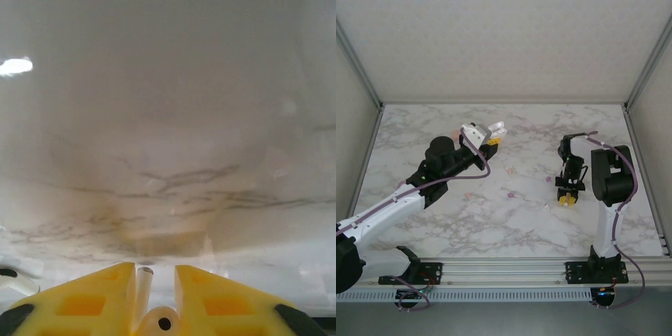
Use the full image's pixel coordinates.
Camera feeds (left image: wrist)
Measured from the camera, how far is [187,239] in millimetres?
77

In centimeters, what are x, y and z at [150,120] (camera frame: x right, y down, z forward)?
(-0.2, -0.7, 3.8)

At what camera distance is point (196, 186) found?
5.2cm

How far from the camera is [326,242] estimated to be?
0.079 m

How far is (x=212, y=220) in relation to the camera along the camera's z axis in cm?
6.5

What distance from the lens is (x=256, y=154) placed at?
0.045 metres

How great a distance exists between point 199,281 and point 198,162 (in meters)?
0.045

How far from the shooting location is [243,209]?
0.061 metres

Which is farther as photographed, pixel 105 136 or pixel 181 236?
pixel 181 236

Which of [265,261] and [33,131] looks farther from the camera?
[265,261]

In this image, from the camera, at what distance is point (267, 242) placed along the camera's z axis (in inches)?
3.14

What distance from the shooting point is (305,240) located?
0.078 meters

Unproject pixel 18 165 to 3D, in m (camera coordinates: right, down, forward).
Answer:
(-0.026, 0.000, 0.046)

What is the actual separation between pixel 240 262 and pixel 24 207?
72mm

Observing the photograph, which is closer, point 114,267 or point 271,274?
point 114,267

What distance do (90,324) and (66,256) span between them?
3.8 cm

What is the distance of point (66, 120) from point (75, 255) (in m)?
0.065
